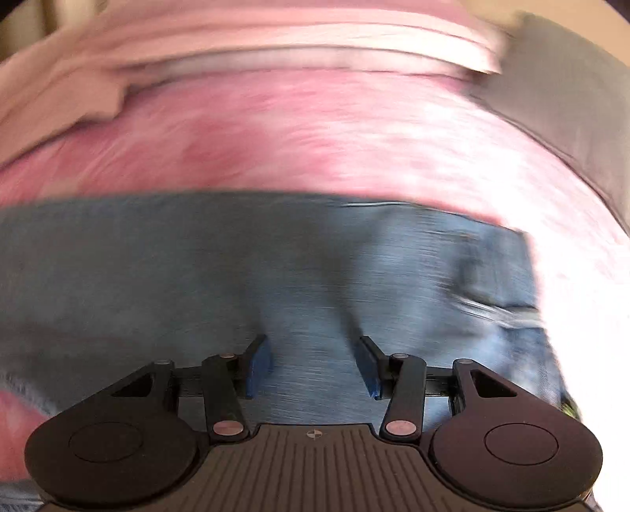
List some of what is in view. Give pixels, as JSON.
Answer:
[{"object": "grey cushion", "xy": [571, 99]}]

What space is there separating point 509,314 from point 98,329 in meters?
0.306

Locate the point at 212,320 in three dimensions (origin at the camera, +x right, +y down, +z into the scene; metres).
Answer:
(-0.066, 0.029, 0.179)

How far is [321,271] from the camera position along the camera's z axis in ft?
0.678

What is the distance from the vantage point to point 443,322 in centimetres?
19.3

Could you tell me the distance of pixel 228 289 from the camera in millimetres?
192

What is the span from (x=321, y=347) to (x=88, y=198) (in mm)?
268

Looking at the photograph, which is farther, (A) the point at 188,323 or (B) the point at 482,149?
(B) the point at 482,149

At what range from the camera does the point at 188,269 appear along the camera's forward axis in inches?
7.75

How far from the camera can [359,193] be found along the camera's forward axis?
0.258 m

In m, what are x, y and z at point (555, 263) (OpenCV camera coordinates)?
(0.262, -0.013, 0.245)

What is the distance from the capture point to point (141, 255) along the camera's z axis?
0.199m

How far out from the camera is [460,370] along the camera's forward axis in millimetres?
84

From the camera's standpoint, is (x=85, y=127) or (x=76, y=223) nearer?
(x=76, y=223)

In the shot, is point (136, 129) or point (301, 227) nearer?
point (301, 227)

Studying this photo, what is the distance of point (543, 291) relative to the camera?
0.222 m

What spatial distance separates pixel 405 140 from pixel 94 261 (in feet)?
1.158

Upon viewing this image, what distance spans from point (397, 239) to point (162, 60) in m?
0.467
